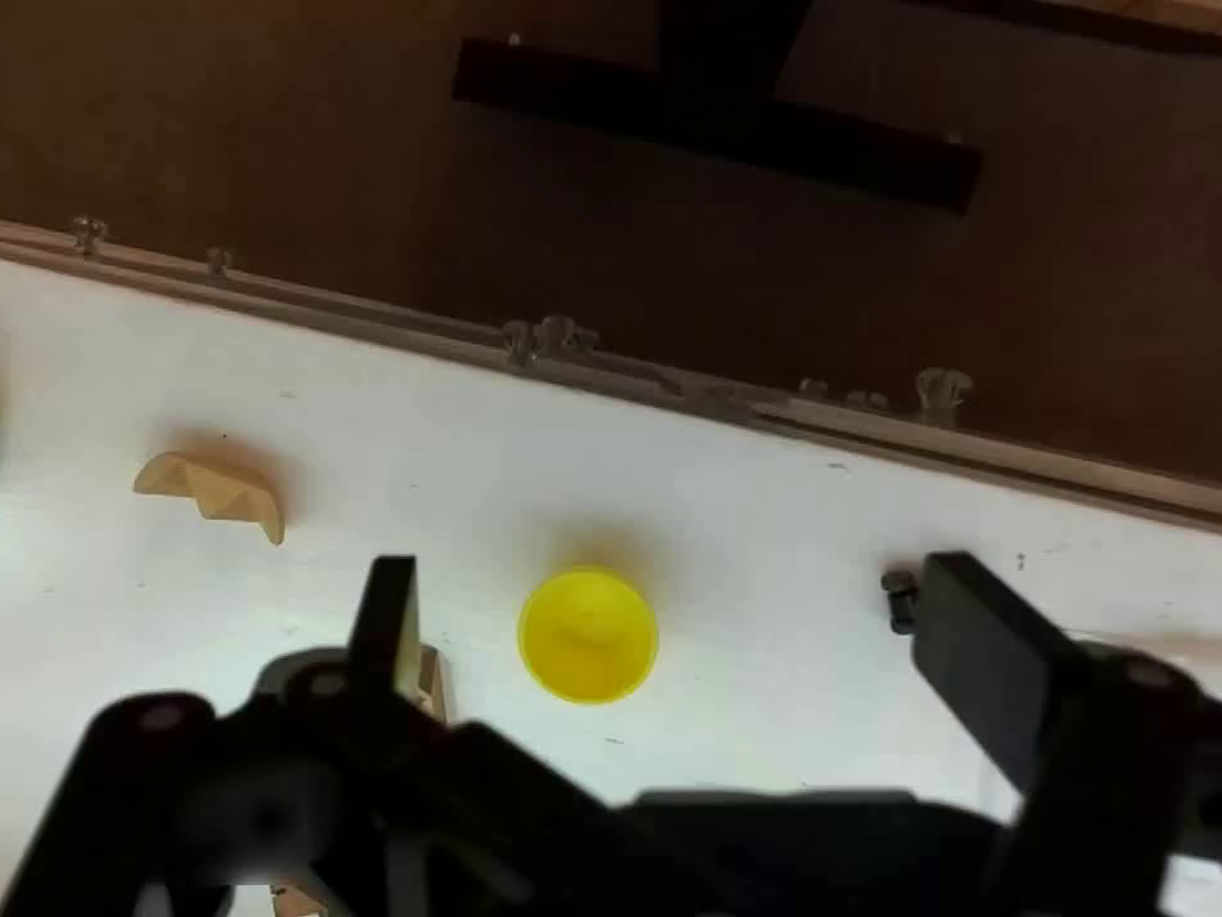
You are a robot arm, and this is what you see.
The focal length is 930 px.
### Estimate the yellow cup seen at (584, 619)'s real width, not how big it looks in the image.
5.9 centimetres

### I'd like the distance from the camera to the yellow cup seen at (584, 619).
40.6 centimetres

